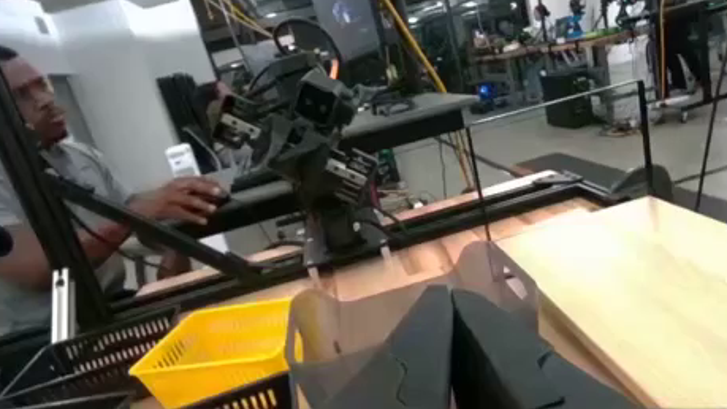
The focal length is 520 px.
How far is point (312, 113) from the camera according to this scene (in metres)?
0.587

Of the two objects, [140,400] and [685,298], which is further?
[140,400]

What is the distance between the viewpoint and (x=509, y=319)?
3.34 inches

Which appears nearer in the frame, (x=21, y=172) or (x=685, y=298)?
(x=685, y=298)

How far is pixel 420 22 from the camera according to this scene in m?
4.507

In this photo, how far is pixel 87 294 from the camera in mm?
716

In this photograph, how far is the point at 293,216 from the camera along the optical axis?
1048 mm

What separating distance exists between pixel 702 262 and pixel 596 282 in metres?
0.087

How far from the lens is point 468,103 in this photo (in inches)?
42.40

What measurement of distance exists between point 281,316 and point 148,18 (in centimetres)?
454.7

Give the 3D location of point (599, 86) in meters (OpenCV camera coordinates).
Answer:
(1.828, -0.914, 3.836)

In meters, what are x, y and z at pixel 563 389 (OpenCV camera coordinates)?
(0.025, 0.023, 0.062)

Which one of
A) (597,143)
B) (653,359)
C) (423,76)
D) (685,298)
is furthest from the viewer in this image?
(597,143)

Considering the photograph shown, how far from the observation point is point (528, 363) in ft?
0.225

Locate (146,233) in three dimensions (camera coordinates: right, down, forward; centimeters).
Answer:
(-29.1, 4.0, 71.6)

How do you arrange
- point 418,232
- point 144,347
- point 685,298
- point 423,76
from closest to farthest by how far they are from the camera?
point 685,298 → point 144,347 → point 418,232 → point 423,76

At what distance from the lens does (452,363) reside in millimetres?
79

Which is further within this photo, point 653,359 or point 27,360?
point 27,360

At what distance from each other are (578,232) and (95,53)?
475.0 centimetres

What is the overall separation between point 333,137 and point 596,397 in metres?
0.548

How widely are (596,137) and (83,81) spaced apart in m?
4.124

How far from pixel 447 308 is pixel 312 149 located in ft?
1.577

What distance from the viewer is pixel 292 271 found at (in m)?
0.736
